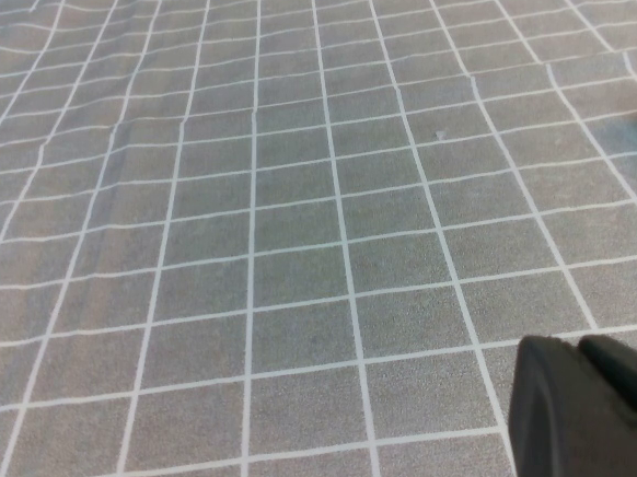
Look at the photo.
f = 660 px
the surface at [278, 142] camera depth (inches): 17
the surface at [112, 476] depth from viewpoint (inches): 10
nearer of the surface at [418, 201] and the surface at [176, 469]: surface at [176, 469]
